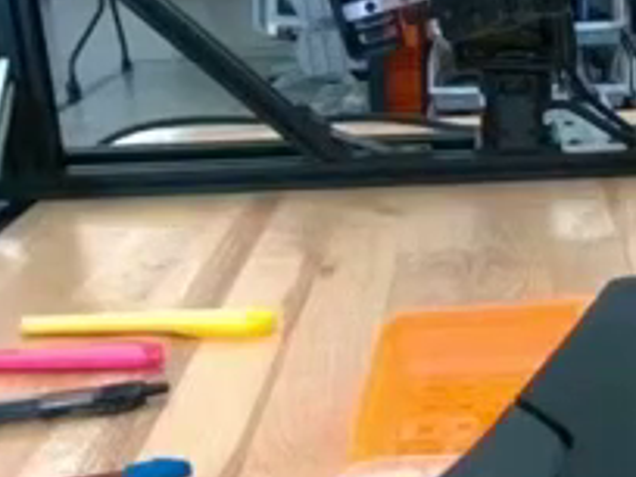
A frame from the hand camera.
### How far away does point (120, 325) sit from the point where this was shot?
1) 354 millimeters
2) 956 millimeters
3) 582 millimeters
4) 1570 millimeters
3) 582 millimeters

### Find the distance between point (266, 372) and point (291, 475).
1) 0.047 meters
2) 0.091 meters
2) 0.091 meters

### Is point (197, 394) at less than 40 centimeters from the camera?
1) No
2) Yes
1) No

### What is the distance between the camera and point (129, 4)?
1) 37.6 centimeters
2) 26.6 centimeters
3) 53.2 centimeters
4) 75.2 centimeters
4) 75.2 centimeters

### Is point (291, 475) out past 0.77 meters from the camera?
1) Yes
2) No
2) No

